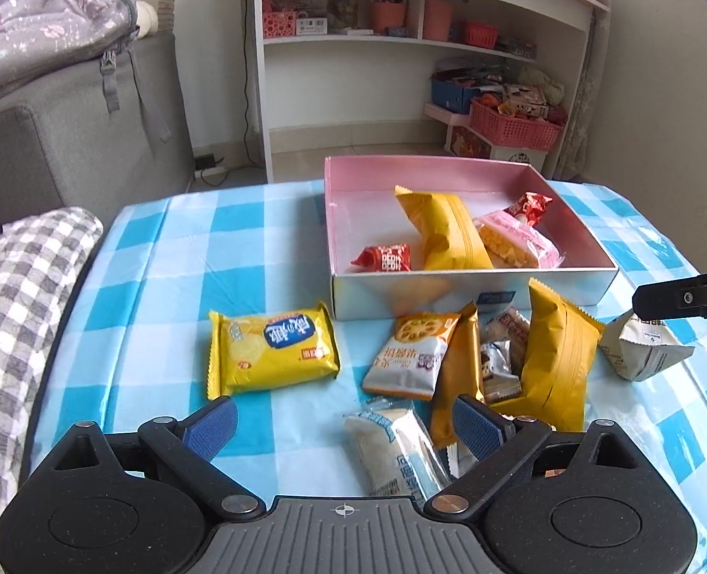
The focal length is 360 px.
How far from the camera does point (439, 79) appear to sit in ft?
3.737

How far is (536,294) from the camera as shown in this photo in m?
0.226

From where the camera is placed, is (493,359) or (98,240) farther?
(98,240)

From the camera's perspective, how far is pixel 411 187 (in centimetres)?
40.7

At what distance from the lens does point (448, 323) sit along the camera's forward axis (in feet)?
0.778

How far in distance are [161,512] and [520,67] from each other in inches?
57.27

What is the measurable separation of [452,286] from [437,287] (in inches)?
0.42

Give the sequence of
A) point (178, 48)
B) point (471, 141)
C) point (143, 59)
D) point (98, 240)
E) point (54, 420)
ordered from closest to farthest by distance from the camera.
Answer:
point (54, 420)
point (98, 240)
point (143, 59)
point (178, 48)
point (471, 141)

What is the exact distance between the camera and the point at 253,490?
6.84 inches

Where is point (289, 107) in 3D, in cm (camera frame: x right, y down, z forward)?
(-22.3, -64.1, 115.1)

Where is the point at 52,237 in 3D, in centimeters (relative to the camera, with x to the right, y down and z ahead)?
(-29.3, -5.5, 25.8)

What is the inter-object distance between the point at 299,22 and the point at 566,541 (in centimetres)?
115.6

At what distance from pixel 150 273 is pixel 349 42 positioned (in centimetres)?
111.8

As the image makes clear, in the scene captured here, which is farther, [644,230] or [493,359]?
[644,230]

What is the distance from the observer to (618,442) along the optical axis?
6.9cm

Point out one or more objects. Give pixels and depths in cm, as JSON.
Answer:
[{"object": "yellow pack", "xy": [450, 231], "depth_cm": 27.6}, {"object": "pink pack", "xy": [518, 237], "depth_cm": 30.3}, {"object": "white-orange packet", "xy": [412, 353], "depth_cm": 22.4}, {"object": "white packet", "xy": [648, 345], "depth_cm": 18.8}, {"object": "white-blue bar", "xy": [393, 452], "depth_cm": 17.5}, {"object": "flat yellow packet", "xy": [273, 348], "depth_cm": 22.1}]

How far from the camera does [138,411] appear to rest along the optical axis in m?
0.198

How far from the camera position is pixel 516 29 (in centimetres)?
99.4
